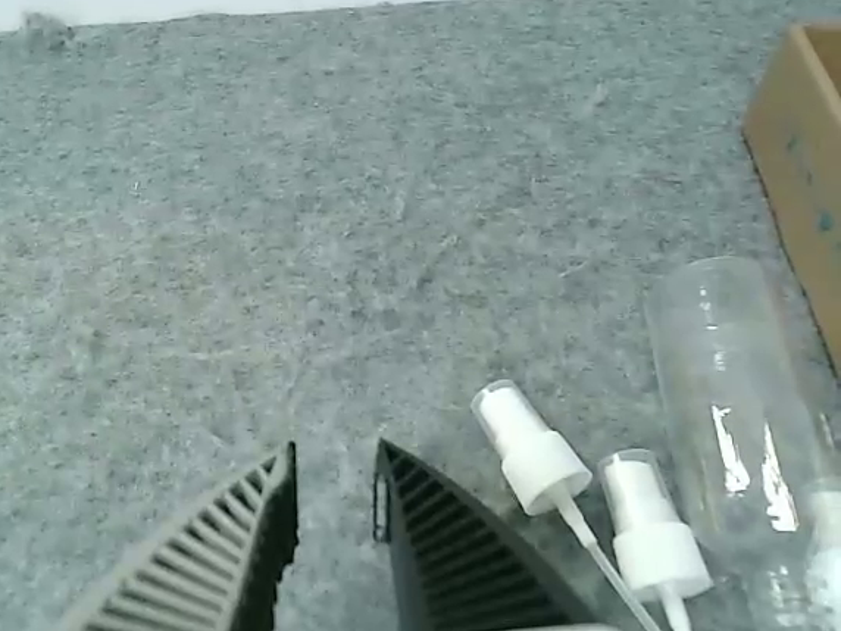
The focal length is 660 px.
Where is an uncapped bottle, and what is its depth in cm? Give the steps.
Position in the image: (746, 422)
Opposite edges: (703, 261), (795, 628)
Span in the image = sqrt((795 - 703)**2 + (628 - 261)**2) = 378 px
Actual span ~ 11.2 cm
Distance from the camera = focal length * actual span / span in the image = 660 * 11.2 / 378 = 19.6 cm
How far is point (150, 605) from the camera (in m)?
0.09
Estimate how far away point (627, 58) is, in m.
0.29
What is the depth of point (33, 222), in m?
0.27
